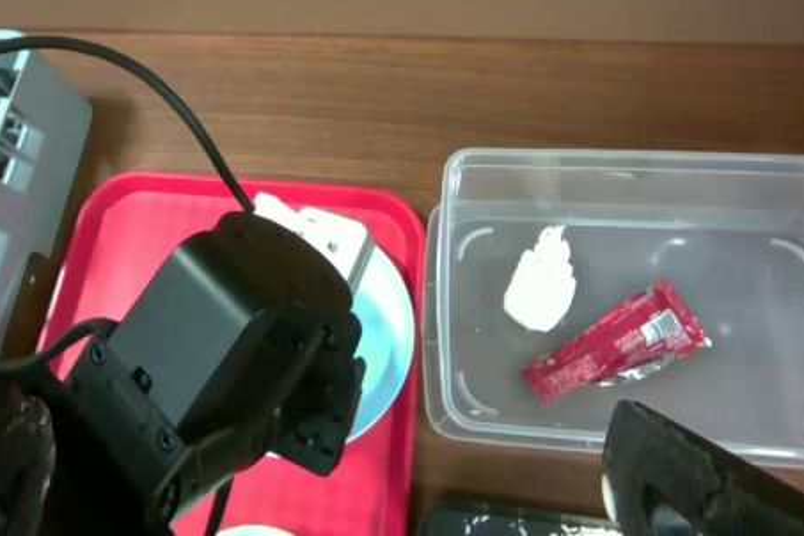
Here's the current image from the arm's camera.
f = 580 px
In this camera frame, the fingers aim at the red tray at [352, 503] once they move down.
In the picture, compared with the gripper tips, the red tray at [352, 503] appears lower.
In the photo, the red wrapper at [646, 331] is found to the right of the gripper.
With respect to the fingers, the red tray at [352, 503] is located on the right.
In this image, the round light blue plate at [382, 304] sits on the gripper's right.
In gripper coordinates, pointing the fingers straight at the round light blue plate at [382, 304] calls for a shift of 0.040 m right and 0.180 m down.
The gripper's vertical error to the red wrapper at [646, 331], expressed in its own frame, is 0.178 m down.
